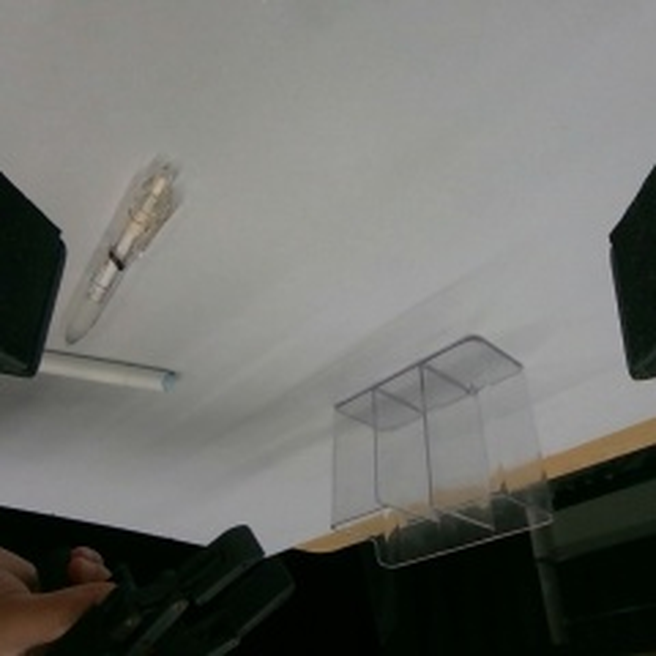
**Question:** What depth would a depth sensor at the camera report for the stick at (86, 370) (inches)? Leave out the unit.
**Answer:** 13.9

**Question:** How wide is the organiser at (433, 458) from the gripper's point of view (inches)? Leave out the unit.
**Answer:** 5.3

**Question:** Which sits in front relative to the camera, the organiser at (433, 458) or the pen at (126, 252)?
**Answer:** pen

